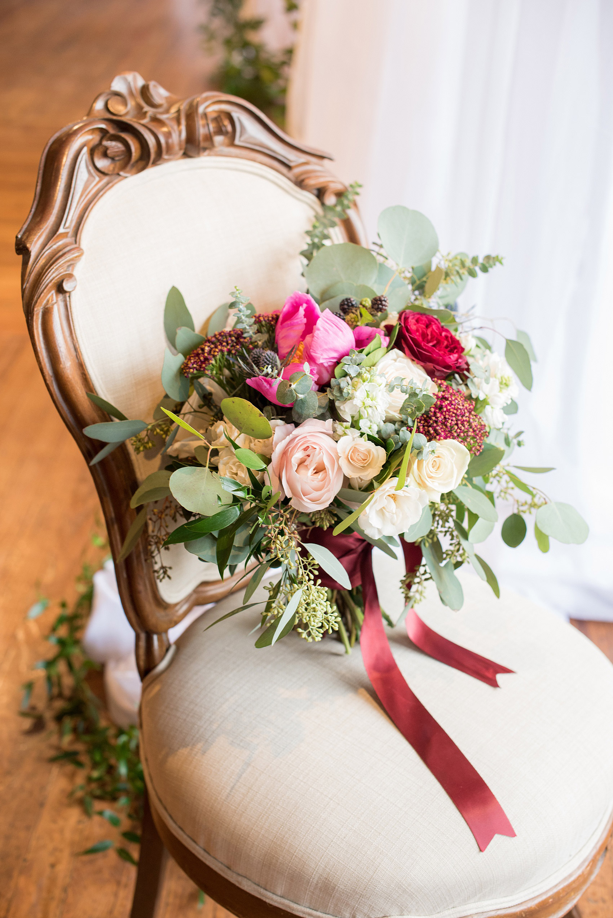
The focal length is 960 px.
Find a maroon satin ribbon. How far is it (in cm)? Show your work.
Location: (405, 700)
Opposite edges: (330, 532), (487, 843)
Span in the image = sqrt((487 - 330)^2 + (843 - 532)^2) = 348 px
Actual span: about 28.6 cm
Depth = focal length * actual span / span in the image = 960 * 28.6 / 348 = 78.9 cm
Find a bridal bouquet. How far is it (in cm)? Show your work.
Location: (351, 458)
Opposite edges: (314, 229), (484, 848)
Span in the image = sqrt((484 - 314)^2 + (848 - 229)^2) = 642 px
Actual span: about 50.1 cm
Depth = focal length * actual span / span in the image = 960 * 50.1 / 642 = 74.9 cm
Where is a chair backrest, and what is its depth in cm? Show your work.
Location: (127, 266)
Opposite edges: (140, 670), (182, 101)
Span in the image = sqrt((182 - 140)^2 + (670 - 101)^2) = 571 px
Actual span: about 50.1 cm
Depth = focal length * actual span / span in the image = 960 * 50.1 / 571 = 84.2 cm
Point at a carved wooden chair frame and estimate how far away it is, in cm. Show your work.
Location: (53, 256)
Opposite edges: (140, 674), (154, 86)
Span in the image = sqrt((154 - 140)^2 + (674 - 86)^2) = 588 px
Actual span: about 50.8 cm
Depth = focal length * actual span / span in the image = 960 * 50.8 / 588 = 82.9 cm
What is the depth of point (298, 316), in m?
0.741
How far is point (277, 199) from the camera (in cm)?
92.0
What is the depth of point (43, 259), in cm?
78.5
